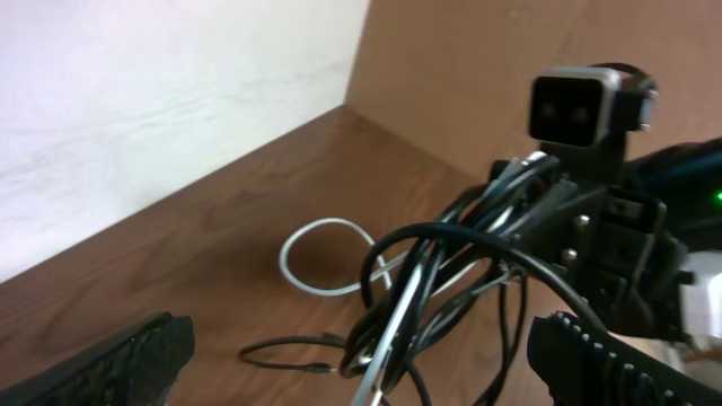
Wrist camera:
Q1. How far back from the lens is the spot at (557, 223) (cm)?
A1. 19.5 cm

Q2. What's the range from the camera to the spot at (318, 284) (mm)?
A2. 552 mm

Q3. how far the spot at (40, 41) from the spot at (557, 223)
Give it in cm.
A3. 45.9 cm

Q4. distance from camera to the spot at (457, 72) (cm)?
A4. 81.3 cm

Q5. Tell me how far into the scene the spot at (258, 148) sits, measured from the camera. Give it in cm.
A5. 75.1 cm

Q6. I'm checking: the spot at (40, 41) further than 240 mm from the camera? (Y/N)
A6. Y

